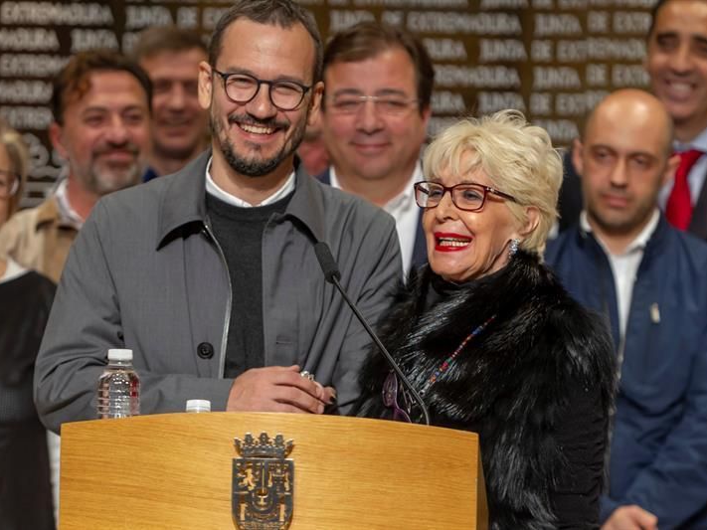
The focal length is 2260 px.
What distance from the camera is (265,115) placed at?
497cm

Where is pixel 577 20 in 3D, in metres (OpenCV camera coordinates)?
(0.86, -0.94, 8.69)

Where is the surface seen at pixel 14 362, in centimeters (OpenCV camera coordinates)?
(-96, 28, 642)

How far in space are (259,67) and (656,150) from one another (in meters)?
2.65

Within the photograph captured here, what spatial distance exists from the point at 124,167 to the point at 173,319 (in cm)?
285

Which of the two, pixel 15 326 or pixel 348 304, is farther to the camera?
pixel 15 326

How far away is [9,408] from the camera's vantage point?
20.7ft

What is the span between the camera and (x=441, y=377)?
15.4 ft

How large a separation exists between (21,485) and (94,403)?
1.65 metres

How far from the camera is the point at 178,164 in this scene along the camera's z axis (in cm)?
851

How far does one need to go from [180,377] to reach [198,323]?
0.27 meters

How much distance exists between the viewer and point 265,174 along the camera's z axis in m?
5.09

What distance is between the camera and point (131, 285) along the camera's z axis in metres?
4.99

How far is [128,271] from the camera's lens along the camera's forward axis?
16.4 ft

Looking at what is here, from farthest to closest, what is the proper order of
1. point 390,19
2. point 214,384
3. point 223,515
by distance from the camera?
point 390,19 > point 214,384 > point 223,515

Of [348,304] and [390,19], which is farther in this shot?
[390,19]

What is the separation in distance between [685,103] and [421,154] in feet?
3.72

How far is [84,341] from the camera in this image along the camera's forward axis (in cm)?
489

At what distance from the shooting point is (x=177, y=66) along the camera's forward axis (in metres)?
8.45

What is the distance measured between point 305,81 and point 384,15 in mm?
3622

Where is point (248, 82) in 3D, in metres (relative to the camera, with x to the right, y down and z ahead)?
(-0.23, -0.41, 5.01)

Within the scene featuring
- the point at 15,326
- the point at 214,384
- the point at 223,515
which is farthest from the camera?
the point at 15,326

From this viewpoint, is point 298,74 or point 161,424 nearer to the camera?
point 161,424
